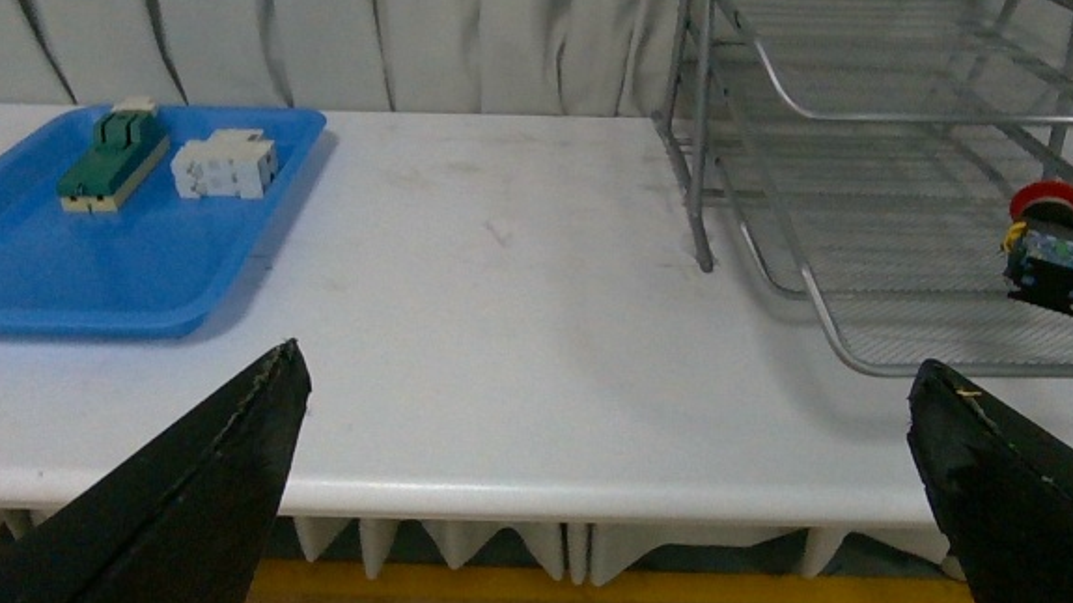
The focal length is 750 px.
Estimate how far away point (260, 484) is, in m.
0.087
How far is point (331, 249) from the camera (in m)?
0.576
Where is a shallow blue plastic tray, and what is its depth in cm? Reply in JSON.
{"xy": [21, 267], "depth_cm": 54.9}
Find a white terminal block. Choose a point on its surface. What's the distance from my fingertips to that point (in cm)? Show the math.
Where the fingertips would meet: at (594, 353), depth ≈ 10.2 cm
White terminal block: at (234, 165), depth ≈ 61.9 cm
Ahead = object depth - fingertip depth = 61.9 - 10.2 = 51.7 cm
Right of the fingertips ≈ -25.5 cm
Down from the fingertips ≈ -4.7 cm
Distance = √(ahead² + right² + down²) = √(51.7² + (-25.5)² + (-4.7)²) = 57.8 cm
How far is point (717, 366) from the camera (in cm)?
46.9
